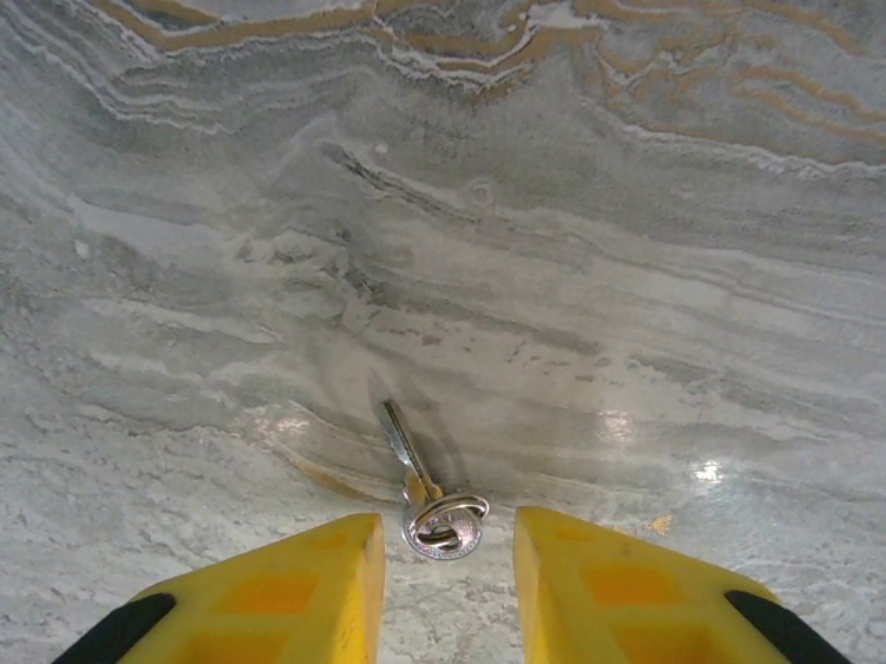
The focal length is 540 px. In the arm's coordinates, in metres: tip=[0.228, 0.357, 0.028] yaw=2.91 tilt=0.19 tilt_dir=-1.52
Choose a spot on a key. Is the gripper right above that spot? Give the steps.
Key: pixel (421, 476)
Spot straight below the gripper: (453, 510)
Offset right in the picture: about -0.006 m
Offset up in the picture: about 0.007 m
Picture right, in the arm's axes = (cos(yaw), sin(yaw)) = (cos(2.91), sin(2.91)) = (-0.973, 0.230)
Picture up, in the arm's axes = (-sin(yaw), cos(yaw)) = (-0.230, -0.973)
Move = offset right * picture right + offset up * picture up = -0.006 * (-0.973, 0.230) + 0.007 * (-0.230, -0.973) = (0.004, -0.008) m
Goal = tip + move = (0.228, 0.357) + (0.004, -0.008) = (0.232, 0.349) m
Distance to move = sqrt(0.004^2 + (-0.008)^2) = 0.009 m
Lined up (within 0.02 m)? 0.009 < 0.02, so yes
